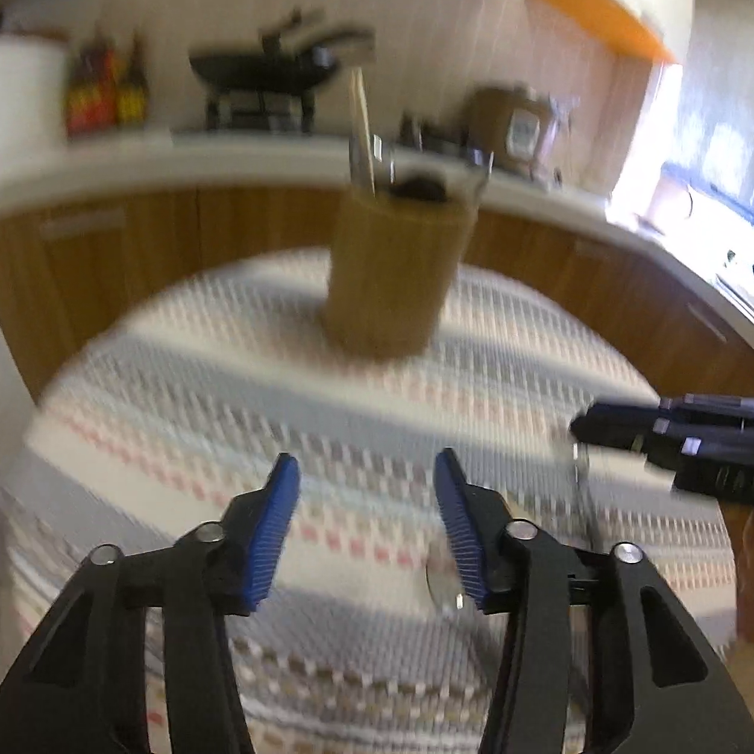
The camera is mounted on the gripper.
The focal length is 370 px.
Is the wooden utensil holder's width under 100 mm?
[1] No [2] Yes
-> 2
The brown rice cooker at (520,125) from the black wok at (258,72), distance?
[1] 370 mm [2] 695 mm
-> 2
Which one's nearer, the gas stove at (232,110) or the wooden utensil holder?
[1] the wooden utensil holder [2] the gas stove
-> 1
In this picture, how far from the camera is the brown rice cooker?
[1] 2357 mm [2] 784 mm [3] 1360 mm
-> 2
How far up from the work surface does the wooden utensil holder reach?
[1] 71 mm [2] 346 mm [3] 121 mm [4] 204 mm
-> 3
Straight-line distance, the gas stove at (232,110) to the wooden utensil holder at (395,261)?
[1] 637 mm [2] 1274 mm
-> 1
